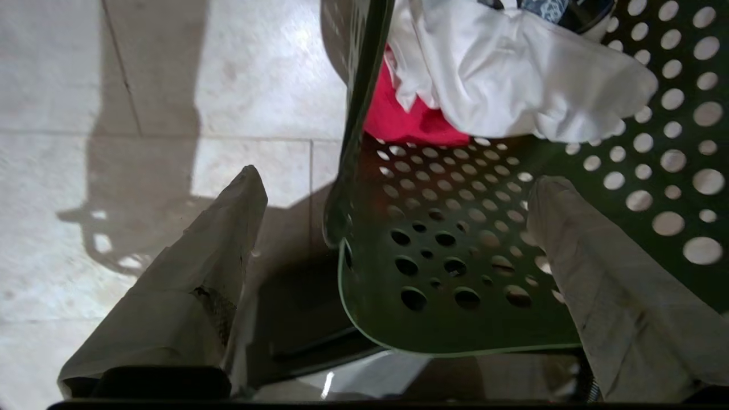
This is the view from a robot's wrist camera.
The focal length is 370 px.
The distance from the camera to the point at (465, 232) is 30.1 centimeters.
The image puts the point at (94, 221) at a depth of 54.1 centimeters.
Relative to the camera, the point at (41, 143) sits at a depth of 46.3 centimeters.
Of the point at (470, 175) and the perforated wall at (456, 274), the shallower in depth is the perforated wall at (456, 274).
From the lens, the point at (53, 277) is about 58.7 centimeters away.
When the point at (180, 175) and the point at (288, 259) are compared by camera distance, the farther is the point at (288, 259).
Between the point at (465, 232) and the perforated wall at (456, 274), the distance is 5.1 centimeters.
